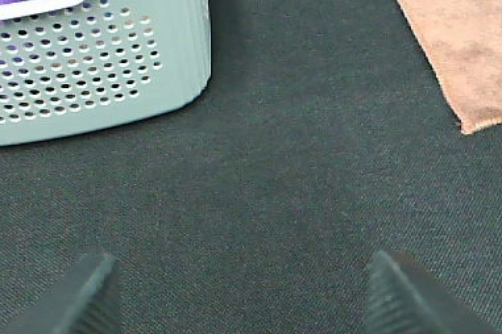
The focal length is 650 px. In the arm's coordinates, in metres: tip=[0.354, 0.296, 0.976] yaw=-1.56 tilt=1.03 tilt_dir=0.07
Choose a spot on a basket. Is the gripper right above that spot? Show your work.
Basket: at (48, 66)
Going straight down, the gripper lands: below the image
Offset right in the image ≈ -0.133 m
Offset up in the image ≈ 0.229 m
Image right, in the arm's axes = (cos(yaw), sin(yaw)) = (cos(-1.56), sin(-1.56)) = (0.011, -1.000)
Image up, in the arm's axes = (-sin(yaw), cos(yaw)) = (1.000, 0.011)
Move = offset right · image right + offset up · image up = -0.133 · (0.011, -1.000) + 0.229 · (1.000, 0.011) = (0.228, 0.136) m
Goal = tip + move = (0.354, 0.296) + (0.228, 0.136) = (0.582, 0.432) m
Distance to move = √(0.228² + 0.136²) = 0.265 m
Lined up (within 0.02 m)? 0.265 ≥ 0.02, so no
